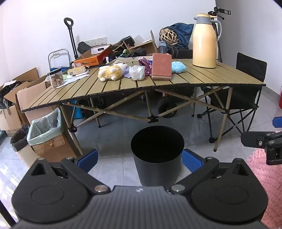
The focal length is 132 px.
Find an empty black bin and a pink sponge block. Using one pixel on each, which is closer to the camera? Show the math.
Empty black bin: at (157, 155), depth ~ 67.9 cm
Pink sponge block: at (161, 66), depth ~ 44.0 cm
Depths: 44.0 < 67.9
Closer: pink sponge block
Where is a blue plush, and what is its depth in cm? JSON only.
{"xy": [178, 66], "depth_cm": 51.9}
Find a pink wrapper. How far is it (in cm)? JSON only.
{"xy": [145, 63], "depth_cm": 48.1}
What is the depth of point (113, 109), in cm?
133.5
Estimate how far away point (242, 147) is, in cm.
71.1
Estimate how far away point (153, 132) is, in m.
0.613
